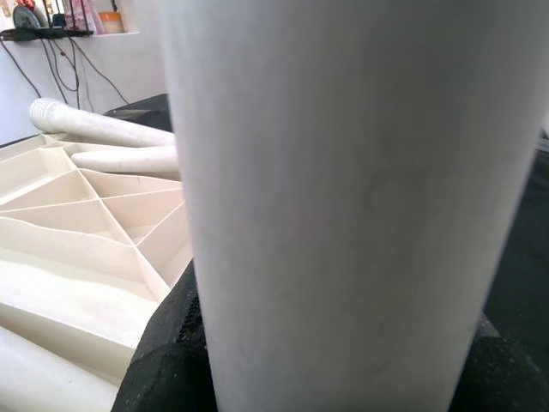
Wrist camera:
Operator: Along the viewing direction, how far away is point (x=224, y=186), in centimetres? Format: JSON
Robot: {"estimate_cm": 4.9}
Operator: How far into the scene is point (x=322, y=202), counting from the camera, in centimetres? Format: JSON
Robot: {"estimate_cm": 4.6}
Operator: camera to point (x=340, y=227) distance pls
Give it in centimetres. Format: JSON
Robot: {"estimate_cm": 4.7}
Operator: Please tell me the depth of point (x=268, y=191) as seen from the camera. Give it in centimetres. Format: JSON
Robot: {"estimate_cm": 4.6}
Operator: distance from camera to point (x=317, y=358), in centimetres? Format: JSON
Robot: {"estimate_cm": 5.6}
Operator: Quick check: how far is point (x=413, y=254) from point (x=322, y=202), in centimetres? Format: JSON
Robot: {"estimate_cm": 1.5}
